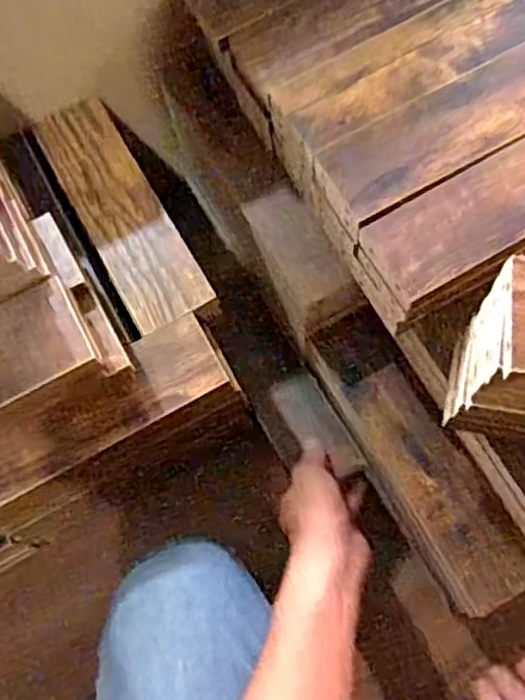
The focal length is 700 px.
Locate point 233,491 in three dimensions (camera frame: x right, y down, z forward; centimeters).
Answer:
(-2.6, 12.5, 61.5)

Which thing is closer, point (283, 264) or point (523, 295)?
point (523, 295)

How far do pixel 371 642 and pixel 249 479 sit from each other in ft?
0.618

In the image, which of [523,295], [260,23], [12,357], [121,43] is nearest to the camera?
[523,295]

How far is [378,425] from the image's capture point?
559 mm

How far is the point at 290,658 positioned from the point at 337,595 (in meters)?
0.065

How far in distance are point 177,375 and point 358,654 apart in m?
0.323

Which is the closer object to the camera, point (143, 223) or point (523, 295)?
point (523, 295)

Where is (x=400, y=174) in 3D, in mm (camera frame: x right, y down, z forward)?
(93, -119, 473)

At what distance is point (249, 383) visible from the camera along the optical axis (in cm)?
63.5

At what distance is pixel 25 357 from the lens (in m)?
0.426

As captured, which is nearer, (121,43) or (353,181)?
(353,181)

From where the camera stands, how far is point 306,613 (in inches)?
17.75

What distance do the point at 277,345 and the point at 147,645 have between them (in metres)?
0.286

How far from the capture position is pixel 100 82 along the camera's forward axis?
1.982 ft

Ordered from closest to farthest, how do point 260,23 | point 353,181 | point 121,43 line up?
1. point 353,181
2. point 260,23
3. point 121,43

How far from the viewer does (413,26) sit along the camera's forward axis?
0.513 metres

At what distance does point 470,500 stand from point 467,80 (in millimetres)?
307

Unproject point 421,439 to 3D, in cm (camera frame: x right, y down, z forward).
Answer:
(12.5, 7.1, 54.8)

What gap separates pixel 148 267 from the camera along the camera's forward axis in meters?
0.532

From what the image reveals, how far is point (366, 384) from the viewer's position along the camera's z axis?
1.851 feet

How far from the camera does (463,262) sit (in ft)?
1.469

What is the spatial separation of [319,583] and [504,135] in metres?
0.330
